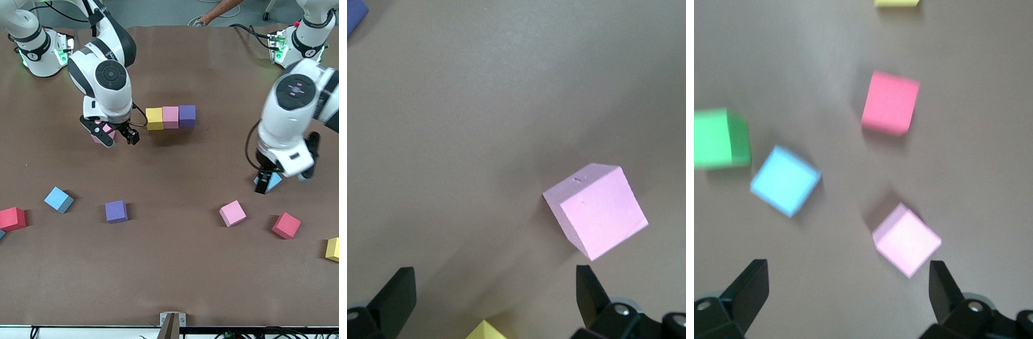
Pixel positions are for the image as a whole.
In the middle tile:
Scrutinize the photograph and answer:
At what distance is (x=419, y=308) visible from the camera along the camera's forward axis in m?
0.278

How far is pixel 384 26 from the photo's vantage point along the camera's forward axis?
0.252 m

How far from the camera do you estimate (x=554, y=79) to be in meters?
0.281

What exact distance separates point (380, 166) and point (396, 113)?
5.4cm

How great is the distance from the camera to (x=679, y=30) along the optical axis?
29.7cm

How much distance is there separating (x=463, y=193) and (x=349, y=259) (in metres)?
0.127

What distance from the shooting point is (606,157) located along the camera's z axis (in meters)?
0.297

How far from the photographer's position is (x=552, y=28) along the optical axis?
0.904ft

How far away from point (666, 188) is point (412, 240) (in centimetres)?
28.2

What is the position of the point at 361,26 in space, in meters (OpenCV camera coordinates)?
(-0.143, -0.133, 0.249)

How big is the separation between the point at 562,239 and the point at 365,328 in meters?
0.229

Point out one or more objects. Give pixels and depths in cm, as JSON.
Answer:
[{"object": "loose pink cube", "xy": [597, 210], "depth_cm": 24.0}]

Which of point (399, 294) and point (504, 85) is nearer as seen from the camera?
point (399, 294)

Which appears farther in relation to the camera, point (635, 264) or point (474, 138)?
point (635, 264)

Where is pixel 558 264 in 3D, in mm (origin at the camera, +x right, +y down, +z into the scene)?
(46, 104, 299)

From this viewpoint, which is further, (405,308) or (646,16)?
(646,16)

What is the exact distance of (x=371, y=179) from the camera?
0.855 ft

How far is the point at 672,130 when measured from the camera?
306 mm
